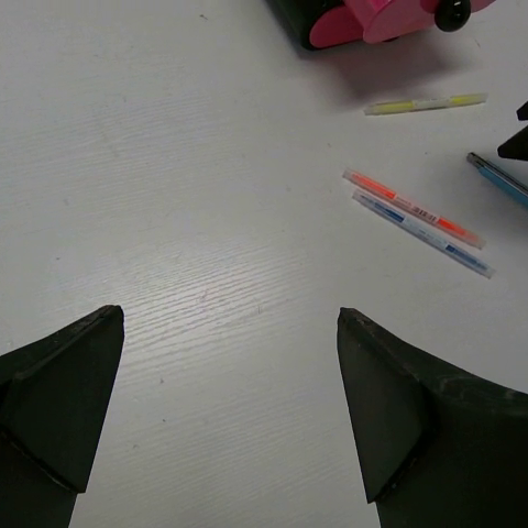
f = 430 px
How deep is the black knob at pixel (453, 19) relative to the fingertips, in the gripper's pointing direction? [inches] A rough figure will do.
around 13 inches
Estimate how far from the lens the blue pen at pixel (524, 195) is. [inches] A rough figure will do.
around 17 inches
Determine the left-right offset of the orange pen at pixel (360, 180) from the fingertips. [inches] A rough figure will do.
5 inches right
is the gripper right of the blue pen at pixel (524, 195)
no
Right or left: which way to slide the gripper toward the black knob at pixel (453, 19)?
right
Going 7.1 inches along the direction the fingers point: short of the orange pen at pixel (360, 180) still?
yes
